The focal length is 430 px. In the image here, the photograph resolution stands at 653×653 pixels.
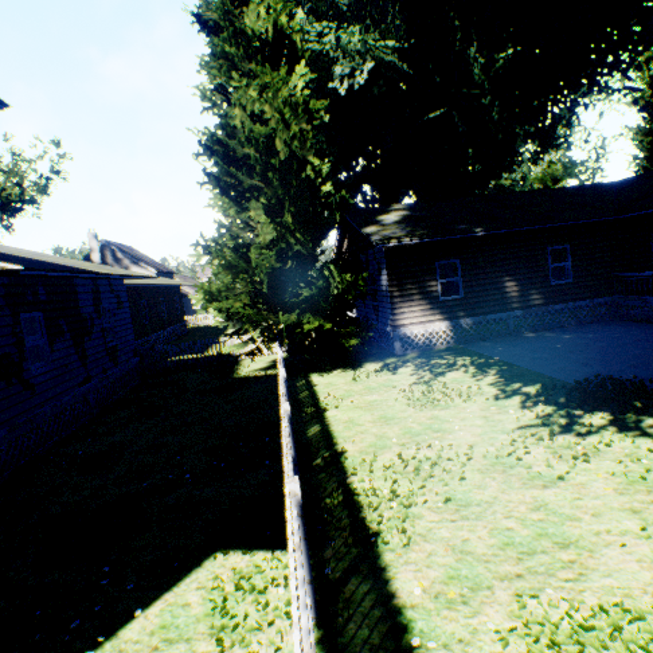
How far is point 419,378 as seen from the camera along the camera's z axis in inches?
527

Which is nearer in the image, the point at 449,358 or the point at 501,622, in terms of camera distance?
the point at 501,622

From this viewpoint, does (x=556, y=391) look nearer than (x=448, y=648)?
No

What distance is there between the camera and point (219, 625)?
4.61m

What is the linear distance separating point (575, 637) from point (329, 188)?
13.8 m

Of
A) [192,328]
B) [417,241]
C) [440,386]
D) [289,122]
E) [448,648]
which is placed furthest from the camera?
[192,328]

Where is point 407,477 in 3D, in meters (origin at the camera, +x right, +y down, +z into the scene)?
(1.37, 2.51, 7.20)

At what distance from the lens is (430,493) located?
662 centimetres

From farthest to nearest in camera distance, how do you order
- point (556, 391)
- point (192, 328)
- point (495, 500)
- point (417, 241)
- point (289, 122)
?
point (192, 328), point (417, 241), point (289, 122), point (556, 391), point (495, 500)

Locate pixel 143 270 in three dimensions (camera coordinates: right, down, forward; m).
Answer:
(-21.94, -6.79, 52.66)

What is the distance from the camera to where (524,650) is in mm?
3816

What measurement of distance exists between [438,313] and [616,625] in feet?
46.3

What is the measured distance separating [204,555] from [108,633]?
1.35m

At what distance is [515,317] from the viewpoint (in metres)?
17.9

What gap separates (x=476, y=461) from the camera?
7.42m

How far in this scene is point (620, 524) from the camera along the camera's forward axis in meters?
5.24

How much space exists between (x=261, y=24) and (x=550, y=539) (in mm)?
16650

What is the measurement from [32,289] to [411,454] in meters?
10.7

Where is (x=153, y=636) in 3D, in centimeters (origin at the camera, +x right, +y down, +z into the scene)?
(-180, 324, 471)

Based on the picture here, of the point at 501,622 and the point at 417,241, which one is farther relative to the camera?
the point at 417,241

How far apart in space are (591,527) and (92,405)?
46.5 feet

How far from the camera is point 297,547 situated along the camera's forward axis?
12.1 ft

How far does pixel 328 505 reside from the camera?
22.1ft
